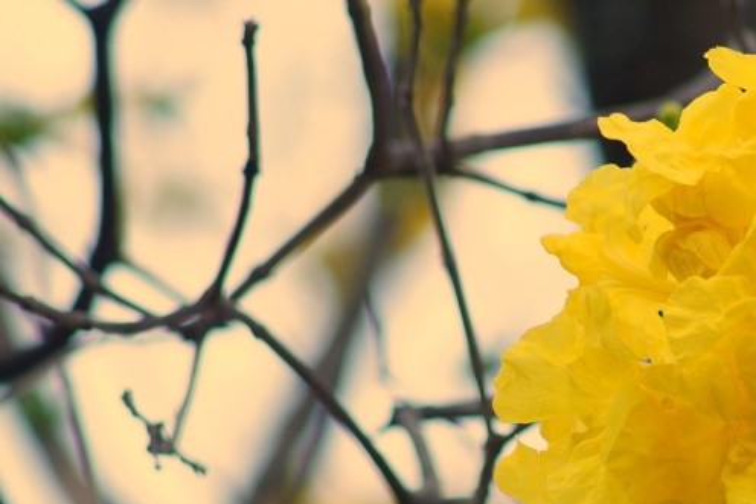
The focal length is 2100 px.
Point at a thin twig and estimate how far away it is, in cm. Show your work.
Position in the image: (250, 163)
Edges: (214, 300), (256, 23)
Size in the image = sqrt((256 - 214)^2 + (300 - 23)^2) = 280 px
Physical size: about 9.2 cm
Depth = focal length * physical size / size in the image = 2100 * 9.2 / 280 = 69.0 cm
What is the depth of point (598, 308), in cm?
54.4
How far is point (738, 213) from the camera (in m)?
0.554
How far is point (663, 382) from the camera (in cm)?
53.4
